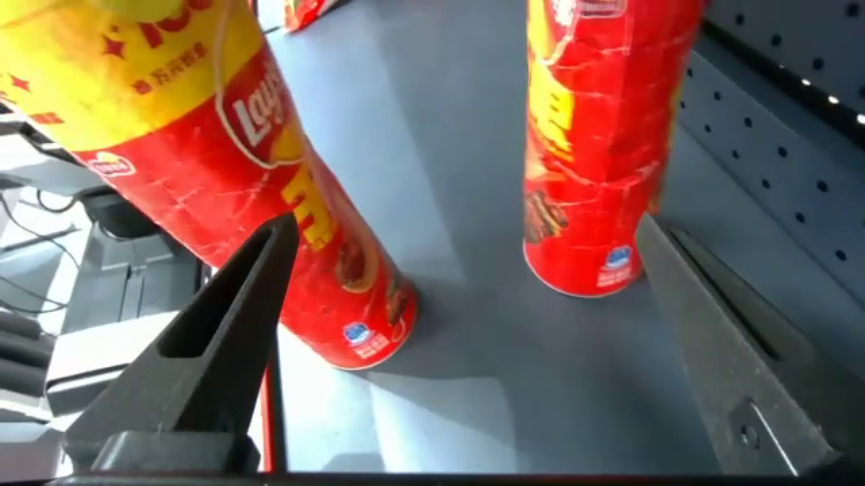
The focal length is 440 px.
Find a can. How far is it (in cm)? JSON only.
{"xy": [145, 78], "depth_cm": 10.2}
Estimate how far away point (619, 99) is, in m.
0.13
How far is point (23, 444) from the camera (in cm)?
41.3
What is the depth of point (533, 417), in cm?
19.6
